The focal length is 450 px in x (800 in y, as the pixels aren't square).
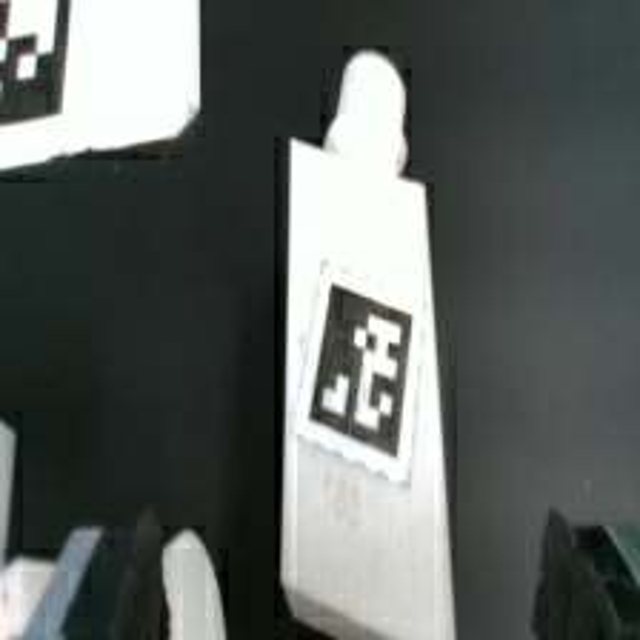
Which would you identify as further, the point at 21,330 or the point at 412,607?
the point at 21,330

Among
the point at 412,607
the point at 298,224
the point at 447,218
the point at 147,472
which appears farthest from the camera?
the point at 447,218

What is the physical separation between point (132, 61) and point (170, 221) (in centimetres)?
4.4

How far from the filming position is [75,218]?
152 mm

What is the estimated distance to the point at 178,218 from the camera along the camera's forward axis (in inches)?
5.99

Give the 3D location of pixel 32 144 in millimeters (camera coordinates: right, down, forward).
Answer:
(-103, -34, 160)

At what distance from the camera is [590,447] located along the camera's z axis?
0.433 feet

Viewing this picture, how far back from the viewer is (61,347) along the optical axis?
5.54 inches

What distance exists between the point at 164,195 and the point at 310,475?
0.294 feet

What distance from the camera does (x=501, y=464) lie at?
131mm

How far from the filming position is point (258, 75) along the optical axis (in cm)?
16.7

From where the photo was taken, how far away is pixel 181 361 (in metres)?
0.139

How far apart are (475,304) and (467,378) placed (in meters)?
0.015

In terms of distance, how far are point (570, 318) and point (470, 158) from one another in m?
0.044

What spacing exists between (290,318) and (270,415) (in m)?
0.036

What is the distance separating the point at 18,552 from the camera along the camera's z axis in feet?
0.411

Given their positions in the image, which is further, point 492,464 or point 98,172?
point 98,172

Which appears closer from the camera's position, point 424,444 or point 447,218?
point 424,444

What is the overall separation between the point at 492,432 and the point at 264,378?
0.225 feet

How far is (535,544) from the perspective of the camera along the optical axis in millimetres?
125

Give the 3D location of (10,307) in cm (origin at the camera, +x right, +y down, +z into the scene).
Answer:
(-10.0, -0.1, 14.4)

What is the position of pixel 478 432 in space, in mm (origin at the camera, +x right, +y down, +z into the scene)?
(45, 20, 133)

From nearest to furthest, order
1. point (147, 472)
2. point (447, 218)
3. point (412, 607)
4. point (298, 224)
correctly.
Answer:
point (412, 607), point (298, 224), point (147, 472), point (447, 218)
